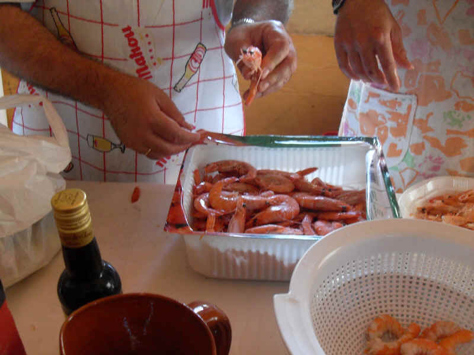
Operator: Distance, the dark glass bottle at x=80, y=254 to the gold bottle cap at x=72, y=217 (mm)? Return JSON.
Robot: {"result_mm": 54}
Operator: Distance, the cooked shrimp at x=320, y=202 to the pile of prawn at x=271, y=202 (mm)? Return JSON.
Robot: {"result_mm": 69}
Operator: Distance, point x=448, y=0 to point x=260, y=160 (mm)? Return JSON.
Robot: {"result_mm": 413}
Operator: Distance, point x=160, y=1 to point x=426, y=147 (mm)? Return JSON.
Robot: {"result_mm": 557}
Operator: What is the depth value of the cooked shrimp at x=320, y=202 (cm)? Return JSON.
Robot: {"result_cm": 86.7}
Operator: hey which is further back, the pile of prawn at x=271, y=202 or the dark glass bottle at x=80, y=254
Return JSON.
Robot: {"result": "pile of prawn"}
